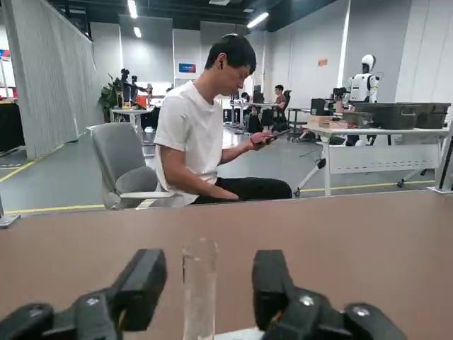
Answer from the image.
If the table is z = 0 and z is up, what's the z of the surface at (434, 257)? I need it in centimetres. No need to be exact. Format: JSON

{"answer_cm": 0}

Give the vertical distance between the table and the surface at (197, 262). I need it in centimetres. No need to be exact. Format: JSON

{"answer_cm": 18}

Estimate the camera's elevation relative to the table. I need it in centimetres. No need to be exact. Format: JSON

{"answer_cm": 26}

